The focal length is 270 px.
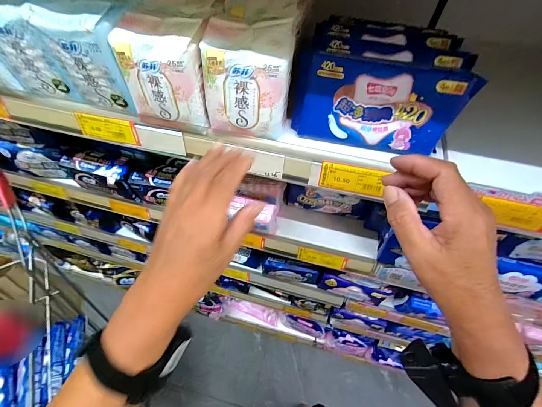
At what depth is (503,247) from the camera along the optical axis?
1.401 ft

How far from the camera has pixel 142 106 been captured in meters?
0.35

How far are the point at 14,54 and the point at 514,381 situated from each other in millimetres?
623

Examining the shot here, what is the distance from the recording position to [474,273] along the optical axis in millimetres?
211

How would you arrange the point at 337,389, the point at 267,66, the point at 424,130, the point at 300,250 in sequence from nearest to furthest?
the point at 267,66
the point at 424,130
the point at 300,250
the point at 337,389

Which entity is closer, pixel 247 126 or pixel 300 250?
pixel 247 126

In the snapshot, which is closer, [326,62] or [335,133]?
[326,62]

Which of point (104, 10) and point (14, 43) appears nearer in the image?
point (104, 10)

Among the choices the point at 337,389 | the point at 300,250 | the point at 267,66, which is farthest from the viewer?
the point at 337,389

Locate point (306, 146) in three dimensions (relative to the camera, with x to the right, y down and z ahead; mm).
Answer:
(47, -74, 353)

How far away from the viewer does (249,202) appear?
0.51 meters

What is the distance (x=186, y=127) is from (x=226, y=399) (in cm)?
125.0

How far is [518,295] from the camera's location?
479 mm

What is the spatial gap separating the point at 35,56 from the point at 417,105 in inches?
18.35

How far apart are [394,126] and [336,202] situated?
9.38 inches

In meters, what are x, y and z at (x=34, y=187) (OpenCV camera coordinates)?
(-0.555, -0.037, 0.637)

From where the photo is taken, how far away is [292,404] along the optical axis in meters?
1.19

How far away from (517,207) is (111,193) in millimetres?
662

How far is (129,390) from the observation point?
34.45 inches

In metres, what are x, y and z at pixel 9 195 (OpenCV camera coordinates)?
(-0.555, -0.018, 0.577)

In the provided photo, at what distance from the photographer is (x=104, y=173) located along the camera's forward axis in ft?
1.73

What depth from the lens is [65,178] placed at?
59.1 centimetres

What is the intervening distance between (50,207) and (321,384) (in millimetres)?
1270
